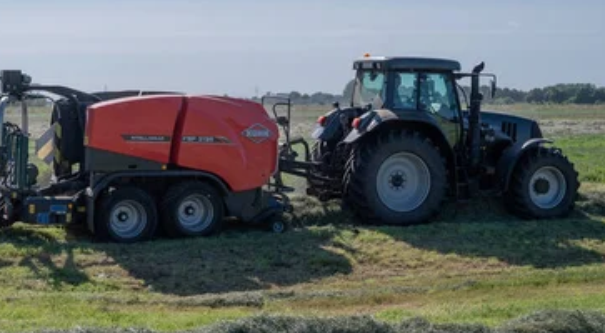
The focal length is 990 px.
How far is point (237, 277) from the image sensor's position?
12.0 meters

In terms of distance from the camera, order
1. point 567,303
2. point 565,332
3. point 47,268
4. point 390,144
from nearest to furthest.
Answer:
point 565,332 < point 567,303 < point 47,268 < point 390,144

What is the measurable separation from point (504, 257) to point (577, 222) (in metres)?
2.42

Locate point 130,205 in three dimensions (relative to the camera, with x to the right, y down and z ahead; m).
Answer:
(-2.34, 0.54, 13.47)

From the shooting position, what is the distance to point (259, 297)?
423 inches

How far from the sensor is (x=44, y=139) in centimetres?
1444

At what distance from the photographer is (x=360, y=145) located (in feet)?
48.6

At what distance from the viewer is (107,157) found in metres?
13.2

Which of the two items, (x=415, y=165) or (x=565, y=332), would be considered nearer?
(x=565, y=332)

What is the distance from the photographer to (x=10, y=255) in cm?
1249

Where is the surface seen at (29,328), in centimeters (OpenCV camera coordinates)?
(-231, 137, 834)

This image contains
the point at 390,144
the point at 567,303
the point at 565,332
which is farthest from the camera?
the point at 390,144

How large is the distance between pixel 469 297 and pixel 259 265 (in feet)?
8.85

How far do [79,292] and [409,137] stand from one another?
235 inches

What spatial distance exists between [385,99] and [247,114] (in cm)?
241

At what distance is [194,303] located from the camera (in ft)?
34.7

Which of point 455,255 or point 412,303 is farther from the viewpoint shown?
point 455,255

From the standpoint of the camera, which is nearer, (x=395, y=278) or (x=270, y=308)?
(x=270, y=308)

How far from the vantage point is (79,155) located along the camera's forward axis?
14167mm

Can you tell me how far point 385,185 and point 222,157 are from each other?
2.75 m

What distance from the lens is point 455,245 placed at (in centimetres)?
1369

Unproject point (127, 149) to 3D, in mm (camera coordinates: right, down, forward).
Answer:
(-2356, -234, 13252)

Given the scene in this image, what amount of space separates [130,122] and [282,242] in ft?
8.63
